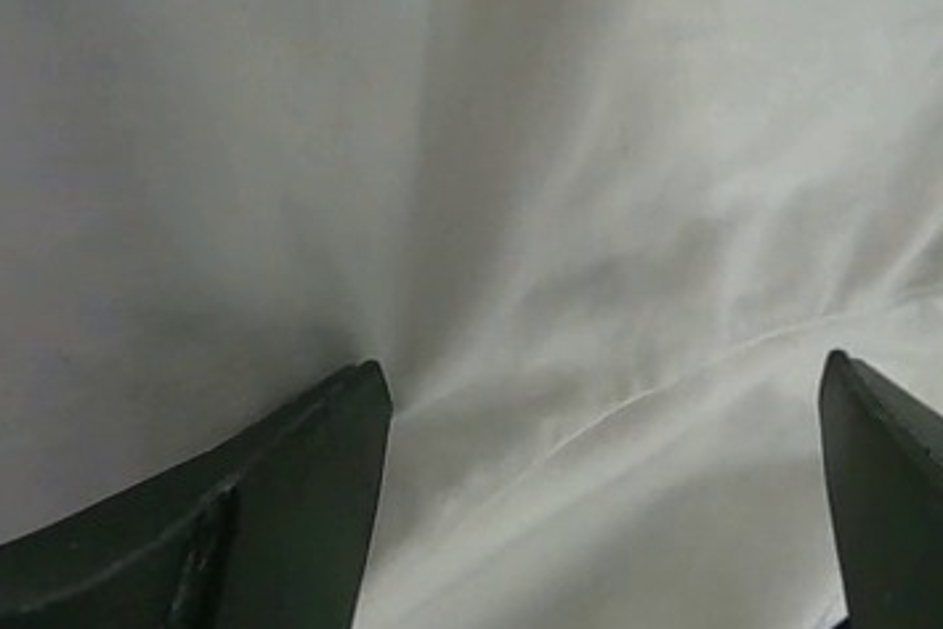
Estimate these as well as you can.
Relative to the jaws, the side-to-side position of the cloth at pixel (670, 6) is 1.2 cm to the right.
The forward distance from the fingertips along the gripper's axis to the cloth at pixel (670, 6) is 5.3 cm.
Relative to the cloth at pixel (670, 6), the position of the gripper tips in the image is lower.
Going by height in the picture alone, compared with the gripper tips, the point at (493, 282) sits higher.
